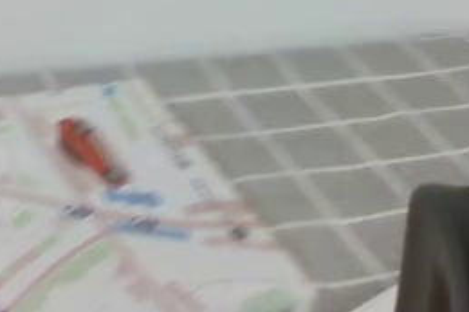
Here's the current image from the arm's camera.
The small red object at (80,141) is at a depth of 53 centimetres.
